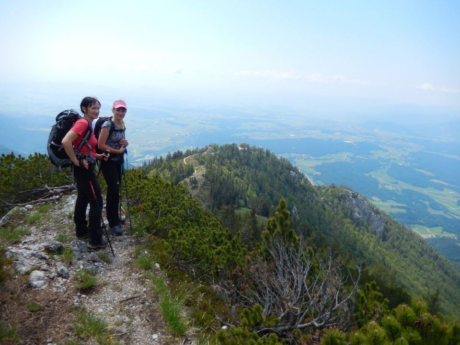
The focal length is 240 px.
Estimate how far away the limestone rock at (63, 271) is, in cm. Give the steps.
Endpoints: (61, 263), (61, 277)
Physical span ≈ 27.7 cm
Apparent span = 277 - 263 = 14 px
Depth = focal length × physical span / apparent span = 240 × 27.7 / 14 = 474.9 cm
